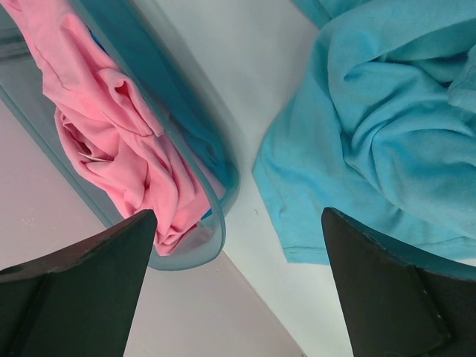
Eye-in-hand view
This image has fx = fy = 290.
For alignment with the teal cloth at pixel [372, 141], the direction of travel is right.
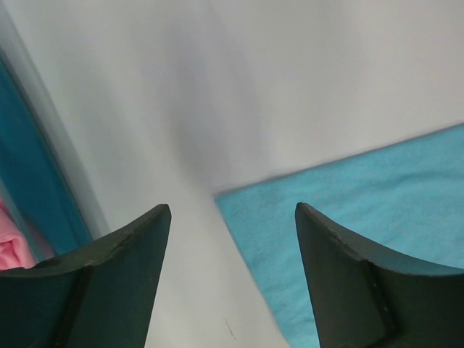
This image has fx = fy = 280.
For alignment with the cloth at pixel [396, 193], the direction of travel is right.
